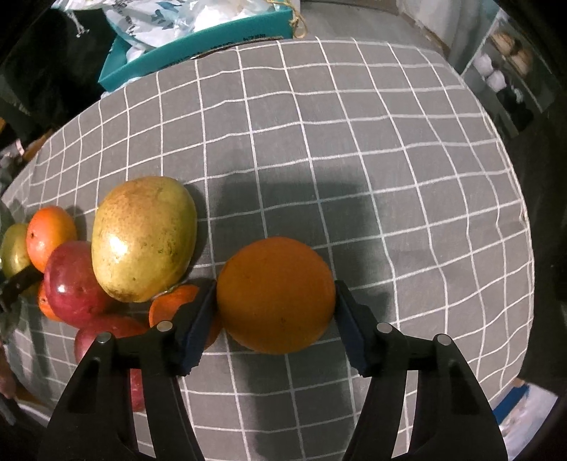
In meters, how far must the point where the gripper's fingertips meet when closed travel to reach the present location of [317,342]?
0.05

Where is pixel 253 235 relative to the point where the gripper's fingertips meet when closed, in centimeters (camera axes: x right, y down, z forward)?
(-1.5, -3.2, 2.0)

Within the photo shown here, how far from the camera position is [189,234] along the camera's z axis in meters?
0.12

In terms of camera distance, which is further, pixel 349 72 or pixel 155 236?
pixel 349 72

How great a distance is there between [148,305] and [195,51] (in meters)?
0.36

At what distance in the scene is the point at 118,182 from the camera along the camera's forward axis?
16.3 cm

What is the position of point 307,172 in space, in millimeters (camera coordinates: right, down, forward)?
(24, -41, 154)

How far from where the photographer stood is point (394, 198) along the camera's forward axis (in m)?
0.14

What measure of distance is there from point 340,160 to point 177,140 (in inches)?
5.29

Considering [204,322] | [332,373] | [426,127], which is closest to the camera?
[204,322]

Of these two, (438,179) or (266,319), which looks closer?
(266,319)

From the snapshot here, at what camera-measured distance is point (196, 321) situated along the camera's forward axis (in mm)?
76

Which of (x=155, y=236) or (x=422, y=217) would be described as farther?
(x=422, y=217)

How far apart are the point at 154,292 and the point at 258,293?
0.07 metres

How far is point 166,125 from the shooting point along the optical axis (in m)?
0.16

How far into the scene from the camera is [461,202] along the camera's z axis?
0.13 metres

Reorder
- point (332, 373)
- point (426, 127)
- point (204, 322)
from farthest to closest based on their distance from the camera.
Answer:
point (426, 127) > point (332, 373) > point (204, 322)

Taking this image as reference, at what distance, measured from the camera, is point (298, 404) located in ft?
0.38

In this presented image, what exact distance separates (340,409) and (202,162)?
0.21 meters

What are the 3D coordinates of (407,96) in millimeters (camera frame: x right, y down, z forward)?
(125, -125, 149)

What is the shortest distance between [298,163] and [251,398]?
0.568 ft

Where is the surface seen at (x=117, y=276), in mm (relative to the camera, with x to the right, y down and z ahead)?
(-82, 25, 91)

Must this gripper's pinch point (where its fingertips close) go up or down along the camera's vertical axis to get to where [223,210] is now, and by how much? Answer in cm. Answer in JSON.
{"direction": "up", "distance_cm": 5.0}

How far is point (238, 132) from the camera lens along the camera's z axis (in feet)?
0.53

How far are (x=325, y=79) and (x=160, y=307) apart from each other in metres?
0.22

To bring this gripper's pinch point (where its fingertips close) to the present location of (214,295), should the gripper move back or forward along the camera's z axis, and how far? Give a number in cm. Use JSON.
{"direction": "back", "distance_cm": 2.8}

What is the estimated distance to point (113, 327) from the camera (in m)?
0.10
